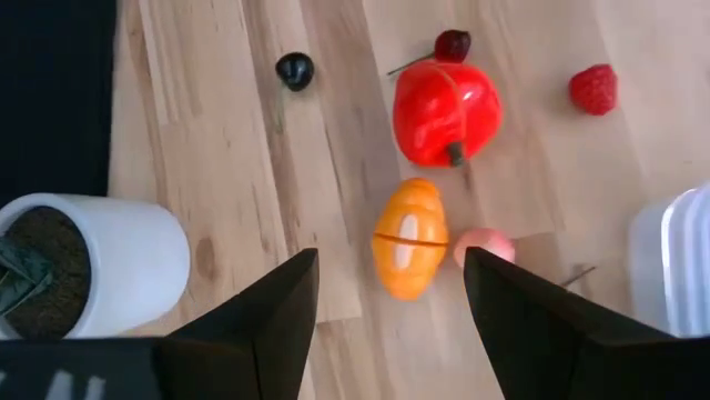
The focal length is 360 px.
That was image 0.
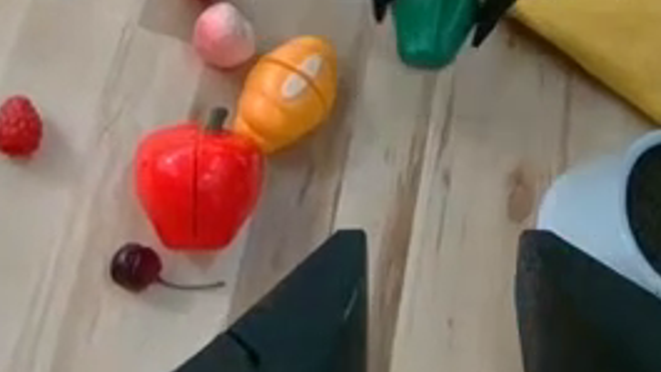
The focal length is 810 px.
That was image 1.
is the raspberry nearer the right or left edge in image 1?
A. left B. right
A
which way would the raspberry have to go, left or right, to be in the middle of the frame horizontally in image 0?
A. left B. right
A
